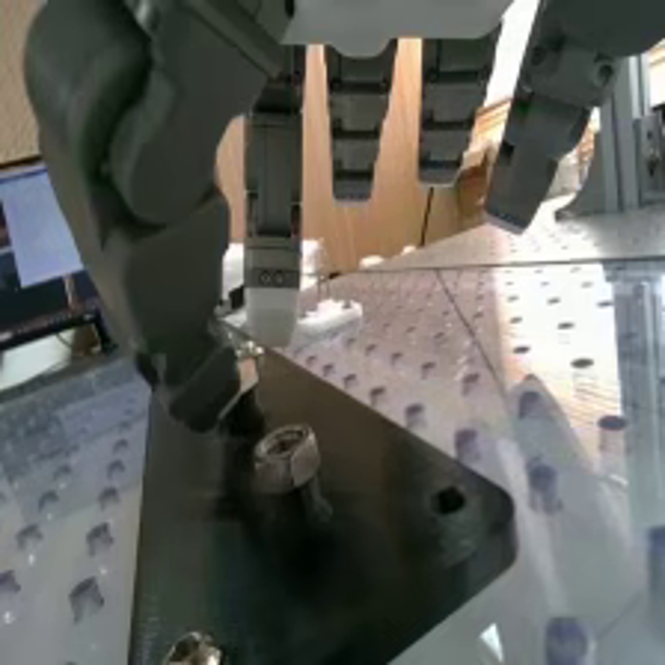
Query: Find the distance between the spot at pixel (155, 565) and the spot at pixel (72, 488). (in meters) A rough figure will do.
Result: I get 0.10 meters.
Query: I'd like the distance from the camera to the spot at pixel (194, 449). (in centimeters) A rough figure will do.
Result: That's 14 centimeters.
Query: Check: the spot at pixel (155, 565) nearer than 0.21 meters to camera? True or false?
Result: True
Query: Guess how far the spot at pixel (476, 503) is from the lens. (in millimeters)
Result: 77 millimeters or so.
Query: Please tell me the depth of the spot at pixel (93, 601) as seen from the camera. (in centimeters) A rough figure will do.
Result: Roughly 10 centimeters from the viewpoint.
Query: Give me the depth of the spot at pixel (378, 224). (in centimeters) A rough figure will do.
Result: Depth: 303 centimeters.
